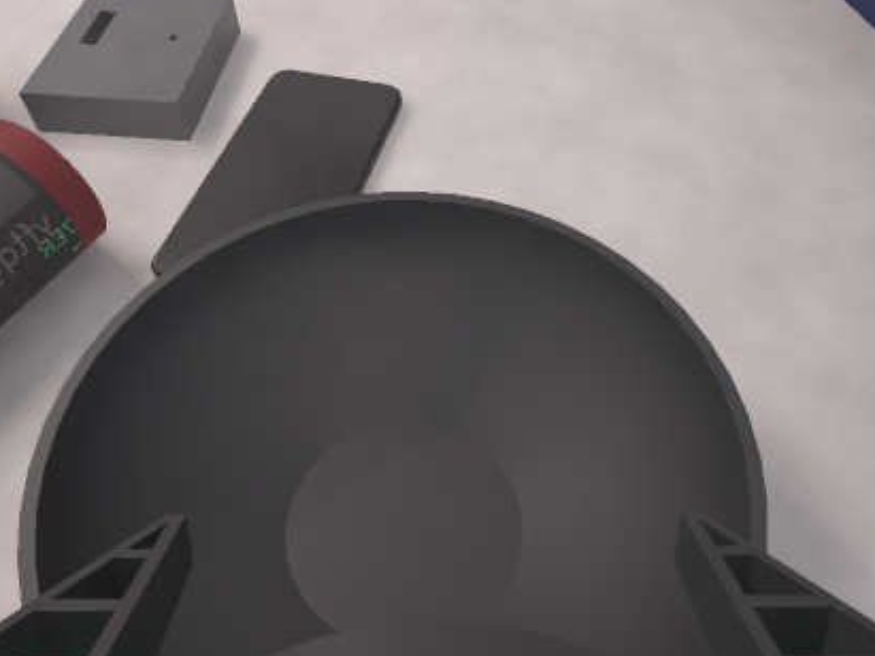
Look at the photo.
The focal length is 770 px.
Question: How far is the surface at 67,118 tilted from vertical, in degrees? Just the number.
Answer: 0

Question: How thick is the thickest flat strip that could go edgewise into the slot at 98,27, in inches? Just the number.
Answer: 0.4

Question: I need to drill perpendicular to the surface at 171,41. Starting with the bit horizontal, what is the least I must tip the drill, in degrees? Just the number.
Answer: 90

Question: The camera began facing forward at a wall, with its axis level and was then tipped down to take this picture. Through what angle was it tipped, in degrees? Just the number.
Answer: 53

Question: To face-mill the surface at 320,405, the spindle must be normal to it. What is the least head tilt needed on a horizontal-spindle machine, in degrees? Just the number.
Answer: 58

